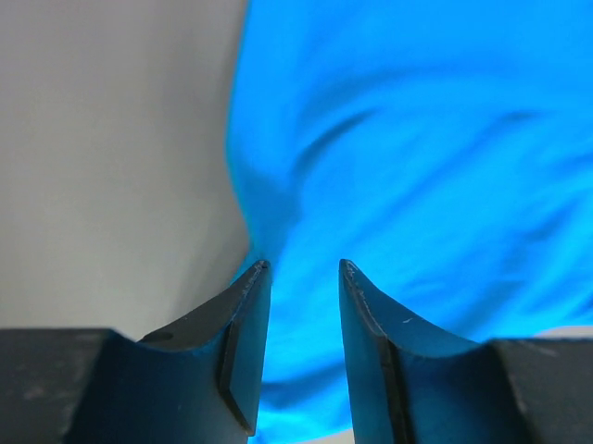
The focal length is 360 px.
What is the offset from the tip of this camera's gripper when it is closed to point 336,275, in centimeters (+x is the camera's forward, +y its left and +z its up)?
(5.5, -1.9, -1.1)

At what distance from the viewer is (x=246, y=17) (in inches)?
5.75

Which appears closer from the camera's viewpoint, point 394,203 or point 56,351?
point 56,351

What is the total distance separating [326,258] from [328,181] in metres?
0.044

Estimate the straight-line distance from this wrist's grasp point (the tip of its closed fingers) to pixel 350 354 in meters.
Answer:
0.049

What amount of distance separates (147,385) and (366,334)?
48mm

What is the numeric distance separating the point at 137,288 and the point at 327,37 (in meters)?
0.156

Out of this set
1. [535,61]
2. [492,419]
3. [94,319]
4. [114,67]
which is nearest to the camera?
[492,419]

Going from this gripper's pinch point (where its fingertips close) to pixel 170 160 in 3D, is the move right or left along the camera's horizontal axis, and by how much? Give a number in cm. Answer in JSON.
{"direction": "left", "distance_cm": 6.2}

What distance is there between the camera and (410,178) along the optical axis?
0.187 metres

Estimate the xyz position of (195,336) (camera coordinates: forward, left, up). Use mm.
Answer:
(72, 21, -23)

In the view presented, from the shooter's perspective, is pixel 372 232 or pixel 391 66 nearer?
pixel 391 66

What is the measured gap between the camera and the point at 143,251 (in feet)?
0.604

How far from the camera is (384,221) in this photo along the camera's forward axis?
0.195 metres

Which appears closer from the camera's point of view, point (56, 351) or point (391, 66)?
point (56, 351)

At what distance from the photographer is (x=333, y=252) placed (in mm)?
198

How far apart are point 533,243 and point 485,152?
70 millimetres

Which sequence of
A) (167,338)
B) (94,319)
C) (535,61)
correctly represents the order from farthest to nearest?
(94,319) > (535,61) > (167,338)

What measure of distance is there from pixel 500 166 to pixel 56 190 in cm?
22.0

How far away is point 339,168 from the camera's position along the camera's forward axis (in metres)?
0.179

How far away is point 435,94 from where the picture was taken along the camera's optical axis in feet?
0.556

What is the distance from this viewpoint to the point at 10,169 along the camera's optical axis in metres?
0.158

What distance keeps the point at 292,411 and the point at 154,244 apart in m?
0.131

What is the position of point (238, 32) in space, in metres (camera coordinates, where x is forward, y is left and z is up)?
(0.150, 0.026, 0.079)

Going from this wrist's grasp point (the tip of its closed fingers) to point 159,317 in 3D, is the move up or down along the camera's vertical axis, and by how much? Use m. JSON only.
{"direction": "down", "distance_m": 0.034}

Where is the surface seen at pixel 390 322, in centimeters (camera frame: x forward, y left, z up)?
(8.3, -2.1, -2.3)

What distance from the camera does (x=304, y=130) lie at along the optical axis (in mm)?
168
